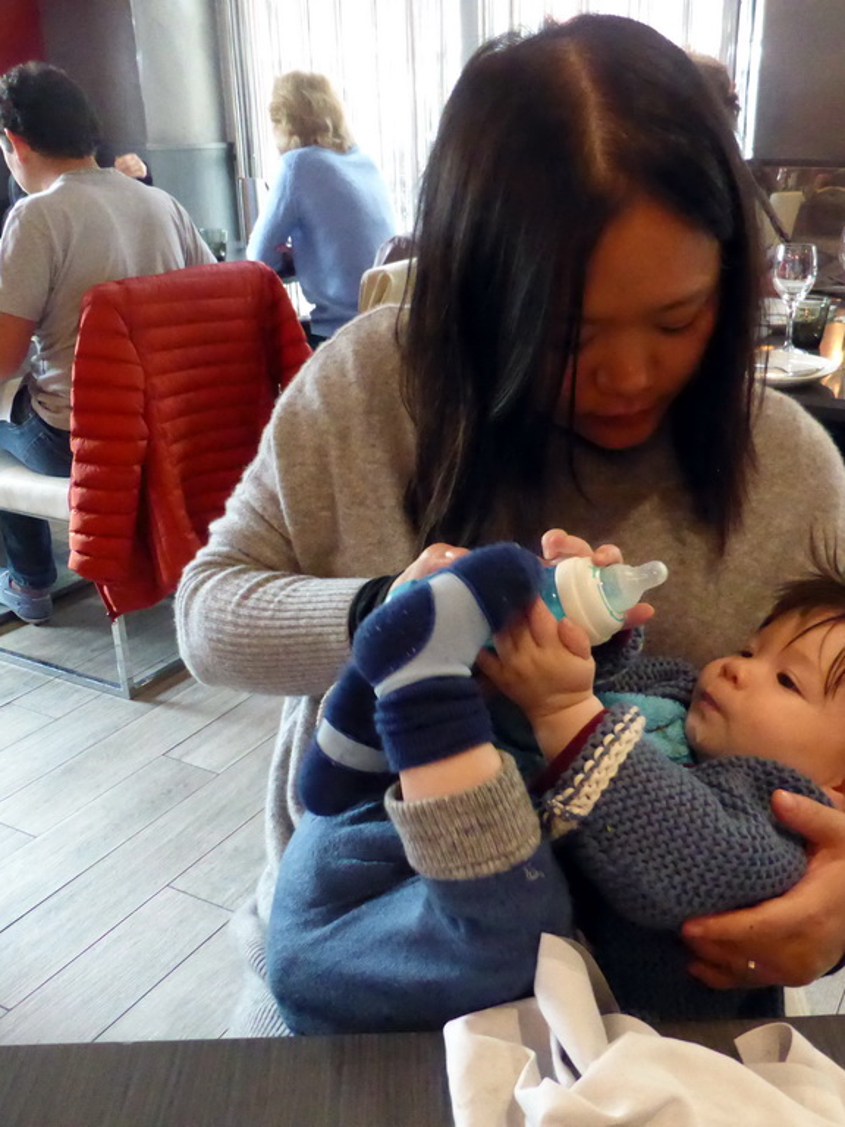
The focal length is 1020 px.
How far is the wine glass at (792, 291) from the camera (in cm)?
211.9
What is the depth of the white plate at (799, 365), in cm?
200.7
